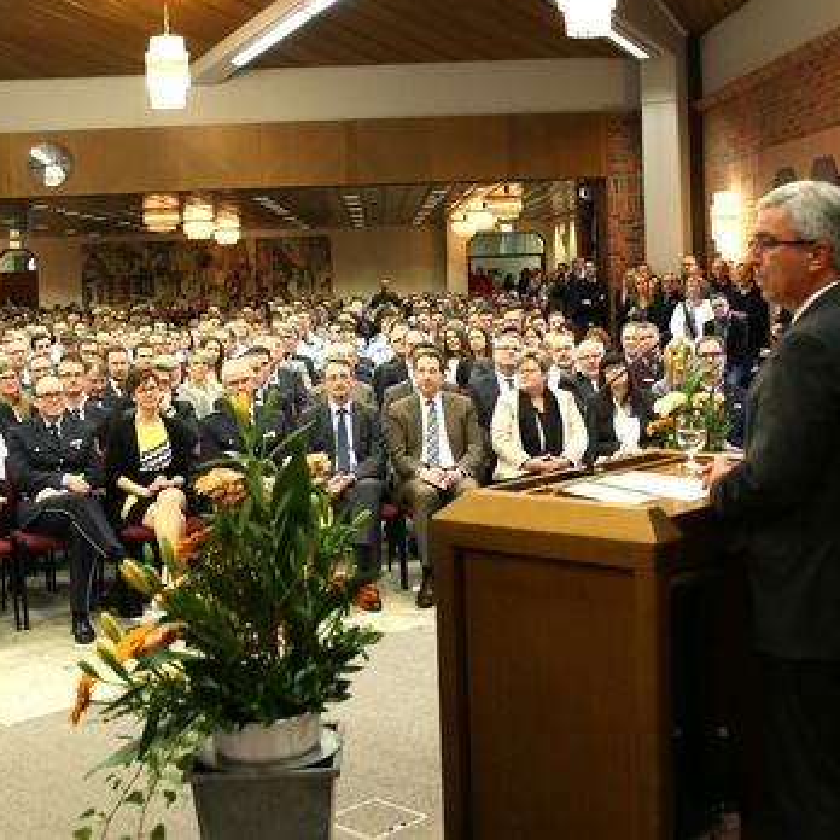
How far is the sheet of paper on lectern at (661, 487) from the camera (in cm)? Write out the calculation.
Edges: (601, 480), (707, 492)
Real size ~ 21.6 cm
Apparent size = sqrt((707 - 601)**2 + (492 - 480)**2) = 107 px
Focal length ~ 1480 px
Depth = focal length * real size / apparent size = 1480 * 21.6 / 107 = 298.8 cm
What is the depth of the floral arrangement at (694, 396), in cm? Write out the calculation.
Edges: (704, 339), (704, 450)
Real size ~ 25.8 cm
Apparent size = 450 - 339 = 111 px
Depth = focal length * real size / apparent size = 1480 * 25.8 / 111 = 344.0 cm
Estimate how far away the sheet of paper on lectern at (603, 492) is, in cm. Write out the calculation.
Edges: (568, 485), (647, 503)
Real size ~ 15.7 cm
Apparent size = sqrt((647 - 568)**2 + (503 - 485)**2) = 81 px
Depth = focal length * real size / apparent size = 1480 * 15.7 / 81 = 286.9 cm
